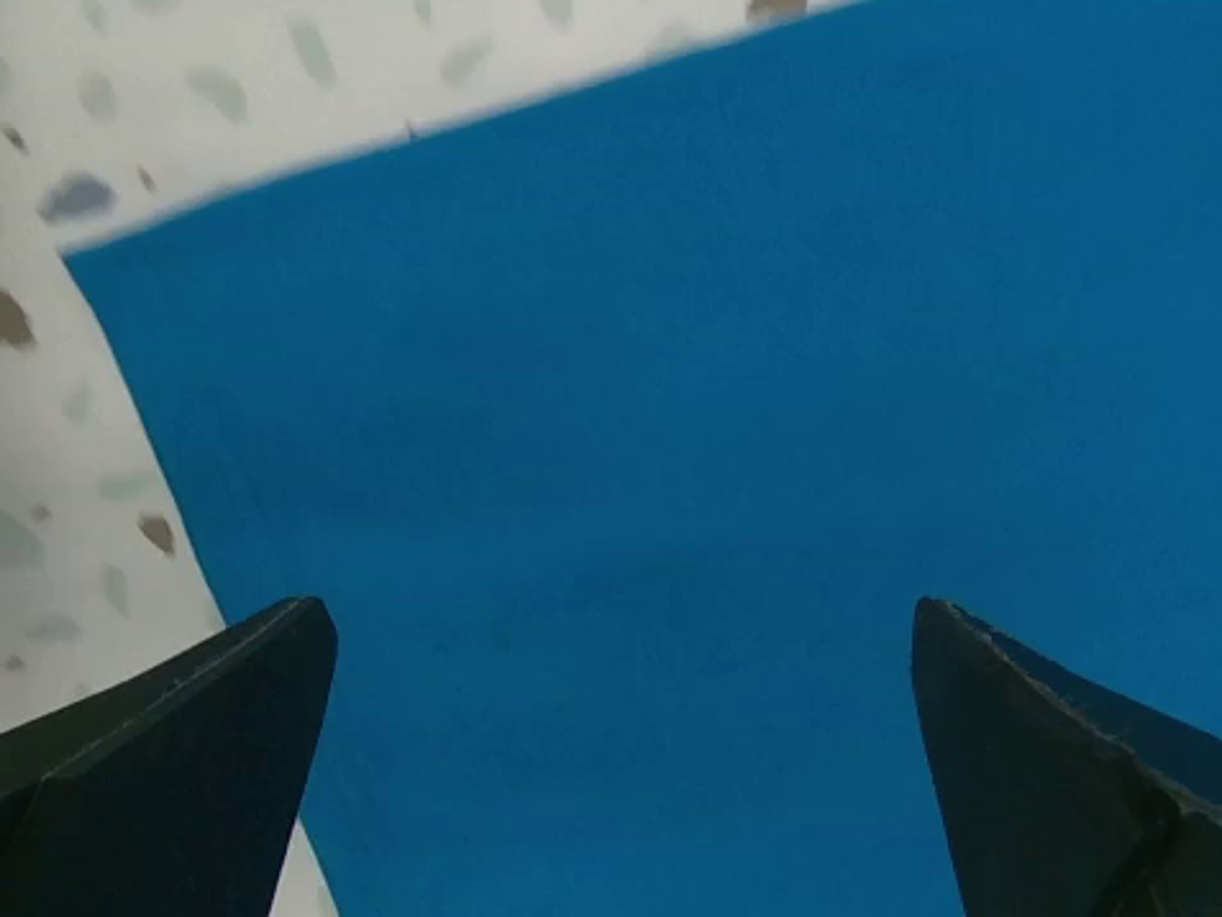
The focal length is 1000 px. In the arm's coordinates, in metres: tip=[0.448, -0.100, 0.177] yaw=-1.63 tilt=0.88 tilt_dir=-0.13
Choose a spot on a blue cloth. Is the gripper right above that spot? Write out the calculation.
Blue cloth: pixel (1033, 293)
Going straight down, the gripper lands at: (591, 555)
Error right in the image ≈ 0.136 m
Error up in the image ≈ 0.081 m
Image right, in the arm's axes = (cos(yaw), sin(yaw)) = (cos(-1.63), sin(-1.63)) = (-0.059, -0.998)
Image up, in the arm's axes = (-sin(yaw), cos(yaw)) = (0.998, -0.059)
Move = error right × image right + error up × image up = 0.136 × (-0.059, -0.998) + 0.081 × (0.998, -0.059) = (0.073, -0.141) m
Target = tip + move = (0.448, -0.100) + (0.073, -0.141) = (0.521, -0.241) m
Distance to move = √(0.073² + (-0.141)²) = 0.159 m
Lined up (within 0.02 m)? 0.159 ≥ 0.02, so no
